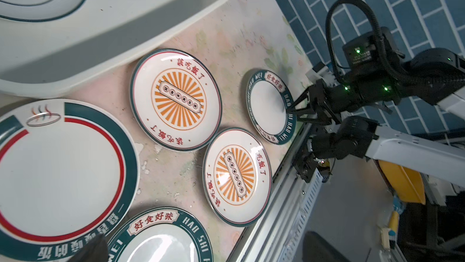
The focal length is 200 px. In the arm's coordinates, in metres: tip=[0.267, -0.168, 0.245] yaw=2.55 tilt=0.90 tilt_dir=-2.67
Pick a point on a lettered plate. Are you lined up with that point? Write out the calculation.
Lettered plate: at (49, 177)
Where the gripper would land if lowered straight down: (118, 207)
Gap right in the image ≈ -0.084 m
Gap up in the image ≈ 0.037 m
Image right, in the arm's axes = (cos(yaw), sin(yaw)) = (cos(2.55), sin(2.55)) = (-0.830, 0.558)
Image up, in the arm's axes = (-sin(yaw), cos(yaw)) = (-0.558, -0.830)
Move = gap right × image right + gap up × image up = -0.084 × (-0.830, 0.558) + 0.037 × (-0.558, -0.830) = (0.049, -0.078) m
Goal = tip + move = (0.267, -0.168) + (0.049, -0.078) = (0.316, -0.246) m
Length of the move = √(0.049² + (-0.078)²) = 0.092 m
Lined up (within 0.02 m)? 0.092 ≥ 0.02, so no
